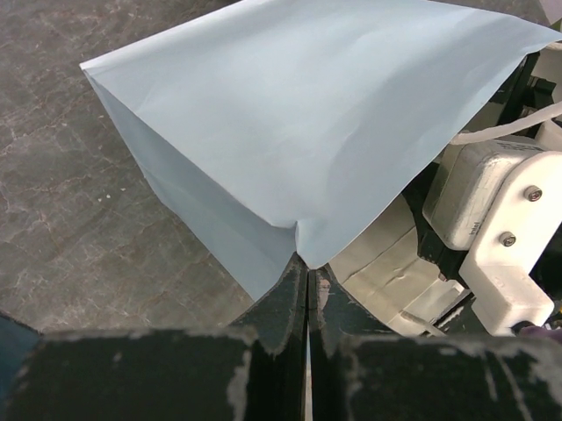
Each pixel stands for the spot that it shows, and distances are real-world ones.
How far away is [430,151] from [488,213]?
0.032 meters

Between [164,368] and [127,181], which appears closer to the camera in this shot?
[164,368]

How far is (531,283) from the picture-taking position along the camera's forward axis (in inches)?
5.30

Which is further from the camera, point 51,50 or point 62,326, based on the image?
point 51,50

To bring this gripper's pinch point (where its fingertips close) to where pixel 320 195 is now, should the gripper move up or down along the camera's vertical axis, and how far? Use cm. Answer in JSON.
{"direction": "up", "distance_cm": 2.6}

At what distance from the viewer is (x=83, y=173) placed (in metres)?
0.348

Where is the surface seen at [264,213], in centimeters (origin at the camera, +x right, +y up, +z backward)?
(-0.6, -0.1, -16.2)

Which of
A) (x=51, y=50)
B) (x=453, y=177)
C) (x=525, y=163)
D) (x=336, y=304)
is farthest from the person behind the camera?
(x=51, y=50)

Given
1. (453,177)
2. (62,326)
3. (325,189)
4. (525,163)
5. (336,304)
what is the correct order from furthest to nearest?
1. (62,326)
2. (325,189)
3. (453,177)
4. (525,163)
5. (336,304)

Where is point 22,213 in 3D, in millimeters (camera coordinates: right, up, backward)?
(-212, -3, -330)

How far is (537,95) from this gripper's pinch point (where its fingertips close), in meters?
0.153

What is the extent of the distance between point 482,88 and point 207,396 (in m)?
0.166

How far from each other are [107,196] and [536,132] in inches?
12.97

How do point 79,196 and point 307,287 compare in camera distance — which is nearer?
point 307,287

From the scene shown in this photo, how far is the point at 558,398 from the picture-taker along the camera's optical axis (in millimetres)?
28

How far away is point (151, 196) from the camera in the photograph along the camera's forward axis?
0.362m

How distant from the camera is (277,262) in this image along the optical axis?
168 mm

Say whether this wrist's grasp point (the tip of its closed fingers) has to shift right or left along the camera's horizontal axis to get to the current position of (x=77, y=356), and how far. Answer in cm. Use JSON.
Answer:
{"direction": "left", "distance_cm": 2.8}

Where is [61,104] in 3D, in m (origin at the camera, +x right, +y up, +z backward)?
(-0.192, 0.093, -0.350)

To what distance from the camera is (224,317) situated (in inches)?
14.48

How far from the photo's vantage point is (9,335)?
0.306 metres

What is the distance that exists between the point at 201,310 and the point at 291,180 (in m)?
0.232

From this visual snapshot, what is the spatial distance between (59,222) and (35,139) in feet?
0.241

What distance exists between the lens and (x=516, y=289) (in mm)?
132

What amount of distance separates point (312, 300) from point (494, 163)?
79mm

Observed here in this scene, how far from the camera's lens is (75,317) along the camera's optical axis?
33.1cm

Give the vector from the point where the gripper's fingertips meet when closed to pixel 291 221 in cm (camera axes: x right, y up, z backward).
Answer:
(-0.6, 1.5, -0.5)
